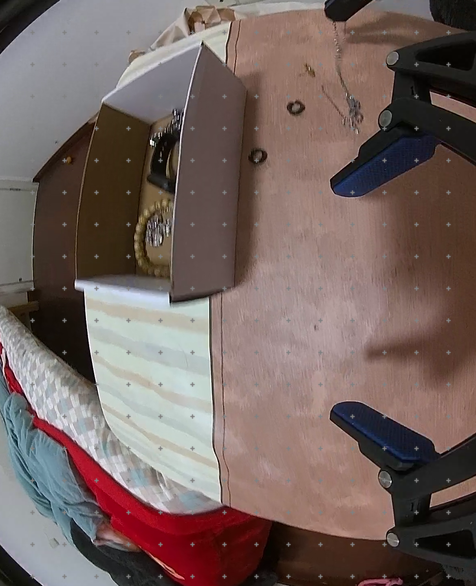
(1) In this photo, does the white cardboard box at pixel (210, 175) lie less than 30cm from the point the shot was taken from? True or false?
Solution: True.
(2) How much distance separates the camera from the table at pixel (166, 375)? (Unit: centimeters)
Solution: 23.9
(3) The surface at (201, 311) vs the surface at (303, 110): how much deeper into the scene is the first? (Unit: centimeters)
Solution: 5.9
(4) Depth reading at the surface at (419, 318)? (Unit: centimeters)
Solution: 13.0
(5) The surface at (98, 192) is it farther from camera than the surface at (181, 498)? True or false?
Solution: False.
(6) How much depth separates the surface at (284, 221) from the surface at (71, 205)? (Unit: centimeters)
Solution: 100.2
